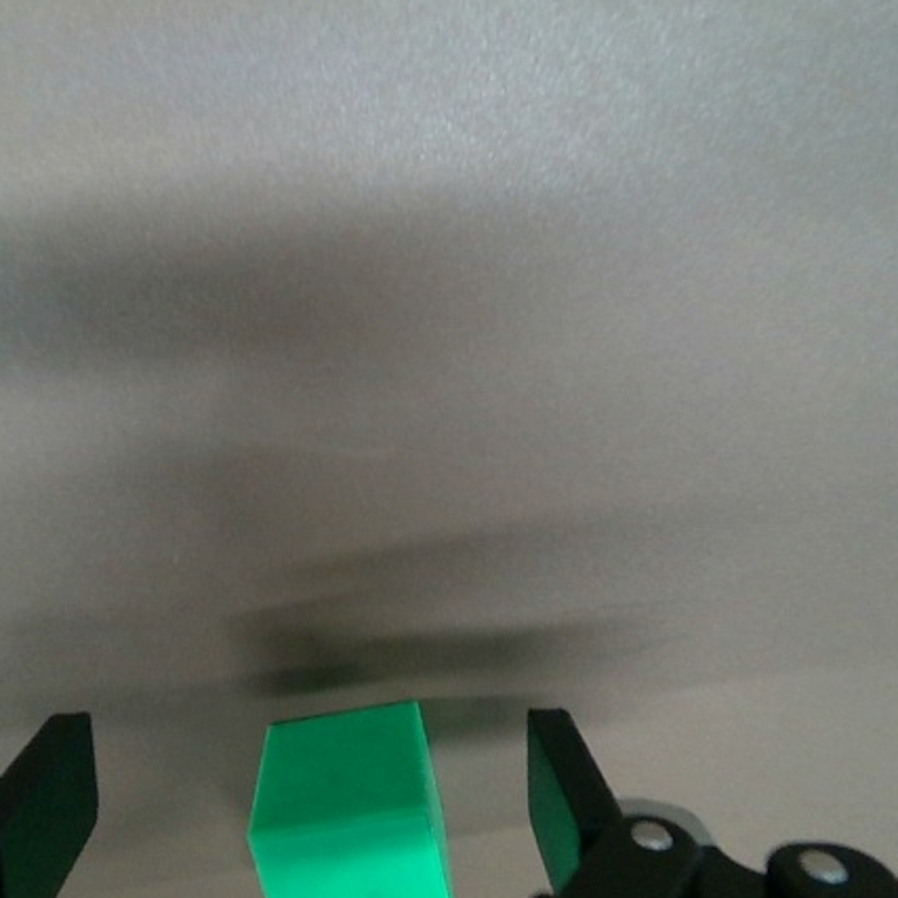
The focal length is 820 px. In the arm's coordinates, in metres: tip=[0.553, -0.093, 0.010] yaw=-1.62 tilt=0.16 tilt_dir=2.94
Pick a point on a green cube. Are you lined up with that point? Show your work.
Green cube: at (345, 812)
Where the gripper would land: (317, 679)
Gap right in the picture ≈ 0.007 m
Gap up in the picture ≈ -0.008 m
Picture right, in the arm's axes = (cos(yaw), sin(yaw)) = (cos(-1.62), sin(-1.62)) = (-0.049, -0.999)
Picture up, in the arm's axes = (-sin(yaw), cos(yaw)) = (0.999, -0.049)
Move = gap right · picture right + gap up · picture up = 0.007 · (-0.049, -0.999) + (-0.008) · (0.999, -0.049) = (-0.008, -0.007) m
Goal = tip + move = (0.553, -0.093) + (-0.008, -0.007) = (0.545, -0.100) m
Distance to move = √((-0.008)² + (-0.007)²) = 0.011 m
Lined up (within 0.02 m)? 0.011 < 0.02, so yes
